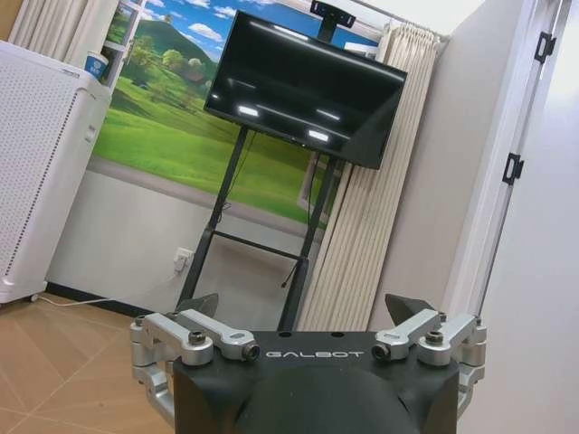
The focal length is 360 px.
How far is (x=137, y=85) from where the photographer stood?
6.426ft

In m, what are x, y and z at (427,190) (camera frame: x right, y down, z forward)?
(0.732, -0.154, 1.811)

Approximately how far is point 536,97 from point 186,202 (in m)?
1.718

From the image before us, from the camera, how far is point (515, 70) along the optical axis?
1441 mm

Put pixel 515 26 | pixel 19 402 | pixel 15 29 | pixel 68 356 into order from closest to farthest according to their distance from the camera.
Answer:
pixel 19 402, pixel 68 356, pixel 515 26, pixel 15 29

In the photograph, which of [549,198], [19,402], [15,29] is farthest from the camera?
[15,29]

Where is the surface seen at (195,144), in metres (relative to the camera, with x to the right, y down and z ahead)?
(-0.503, -0.429, 1.994)

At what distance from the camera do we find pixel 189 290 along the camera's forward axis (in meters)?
1.680

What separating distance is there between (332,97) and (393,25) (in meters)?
0.670

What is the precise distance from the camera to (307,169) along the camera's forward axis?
2080mm

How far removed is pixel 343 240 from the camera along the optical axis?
1950 mm

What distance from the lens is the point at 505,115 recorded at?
142.5 cm

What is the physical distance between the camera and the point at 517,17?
5.005ft

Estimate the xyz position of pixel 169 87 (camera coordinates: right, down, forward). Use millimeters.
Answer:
(-650, -750, 1982)

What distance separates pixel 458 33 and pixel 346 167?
1.006 metres

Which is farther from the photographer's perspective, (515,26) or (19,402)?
(515,26)

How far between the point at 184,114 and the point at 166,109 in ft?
0.317

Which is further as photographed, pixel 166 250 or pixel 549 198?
pixel 166 250

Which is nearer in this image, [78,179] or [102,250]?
[78,179]

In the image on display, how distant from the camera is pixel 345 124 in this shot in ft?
6.079

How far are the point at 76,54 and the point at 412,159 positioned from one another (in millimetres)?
1897

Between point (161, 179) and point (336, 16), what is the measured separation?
132.7cm

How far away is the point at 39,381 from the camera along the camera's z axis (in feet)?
3.481
